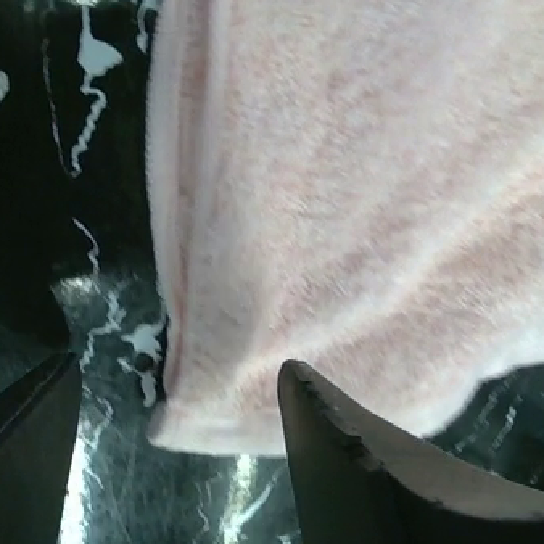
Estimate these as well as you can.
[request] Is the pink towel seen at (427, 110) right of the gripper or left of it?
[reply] Right.
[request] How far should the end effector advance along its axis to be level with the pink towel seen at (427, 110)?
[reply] Around 4.4 centimeters.
